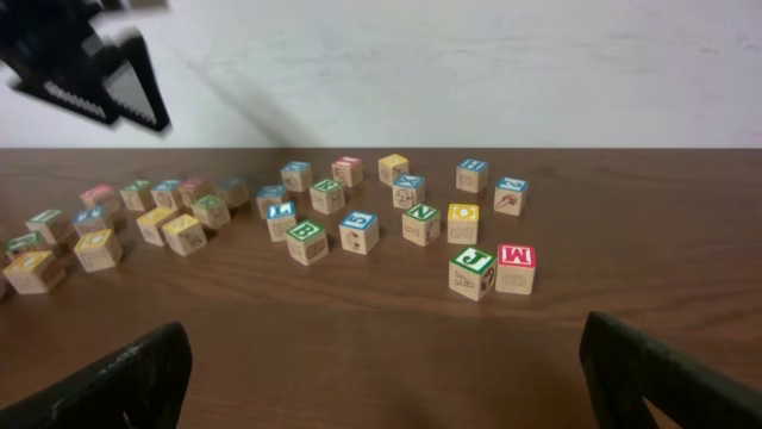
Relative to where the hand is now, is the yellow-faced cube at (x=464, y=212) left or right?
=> Going by the photo, right.
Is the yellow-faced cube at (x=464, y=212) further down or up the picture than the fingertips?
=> In the picture, the yellow-faced cube at (x=464, y=212) appears further up.
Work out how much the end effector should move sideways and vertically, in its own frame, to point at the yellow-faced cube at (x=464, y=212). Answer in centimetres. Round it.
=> Aligning the claw with the yellow-faced cube at (x=464, y=212) in the tool frame takes 9 centimetres right and 9 centimetres down.
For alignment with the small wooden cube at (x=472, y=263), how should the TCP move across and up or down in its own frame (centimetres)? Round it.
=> The alignment correction needed for the small wooden cube at (x=472, y=263) in the end effector's frame is 8 centimetres right and 10 centimetres down.
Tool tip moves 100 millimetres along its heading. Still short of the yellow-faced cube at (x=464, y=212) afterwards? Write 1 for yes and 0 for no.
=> 1
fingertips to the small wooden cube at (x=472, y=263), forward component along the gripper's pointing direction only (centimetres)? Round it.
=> The small wooden cube at (x=472, y=263) is 21 centimetres ahead.
